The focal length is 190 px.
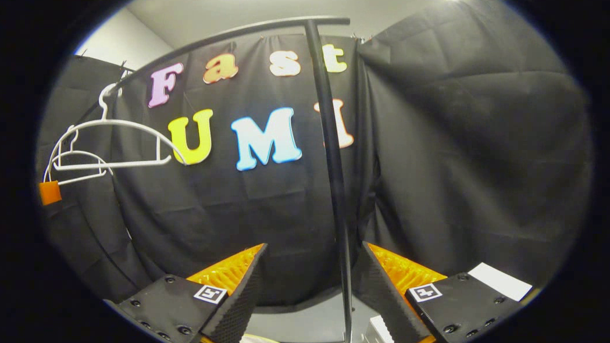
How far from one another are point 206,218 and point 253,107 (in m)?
0.702

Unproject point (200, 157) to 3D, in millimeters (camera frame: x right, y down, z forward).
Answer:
(-542, -81, 856)

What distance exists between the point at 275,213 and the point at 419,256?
29.10 inches

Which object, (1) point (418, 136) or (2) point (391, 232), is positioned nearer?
(1) point (418, 136)

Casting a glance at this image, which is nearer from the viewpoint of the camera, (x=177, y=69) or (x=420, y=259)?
(x=420, y=259)

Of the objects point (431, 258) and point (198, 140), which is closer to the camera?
point (431, 258)

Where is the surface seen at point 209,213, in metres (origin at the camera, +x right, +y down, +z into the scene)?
(-0.487, 0.239, 0.832)

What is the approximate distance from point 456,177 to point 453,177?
16mm

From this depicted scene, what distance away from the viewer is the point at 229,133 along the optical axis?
88.8 cm

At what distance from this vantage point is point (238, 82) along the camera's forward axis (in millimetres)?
904

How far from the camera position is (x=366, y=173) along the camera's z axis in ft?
3.085

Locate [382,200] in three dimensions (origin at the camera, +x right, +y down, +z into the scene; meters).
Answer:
(0.400, 0.171, 0.889)

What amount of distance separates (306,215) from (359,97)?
794 millimetres

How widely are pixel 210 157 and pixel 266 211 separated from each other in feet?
1.384

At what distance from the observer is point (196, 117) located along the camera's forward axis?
0.854 m

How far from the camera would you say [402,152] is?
0.753 metres

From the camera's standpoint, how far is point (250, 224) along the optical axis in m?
0.869

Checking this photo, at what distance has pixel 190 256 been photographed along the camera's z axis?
77.8cm

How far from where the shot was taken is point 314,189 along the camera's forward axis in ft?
3.001

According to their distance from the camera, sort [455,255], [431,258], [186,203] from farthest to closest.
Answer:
[186,203]
[431,258]
[455,255]

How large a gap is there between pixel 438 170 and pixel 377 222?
496 millimetres

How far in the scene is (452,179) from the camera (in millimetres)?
536

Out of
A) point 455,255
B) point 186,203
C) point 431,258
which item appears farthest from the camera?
point 186,203
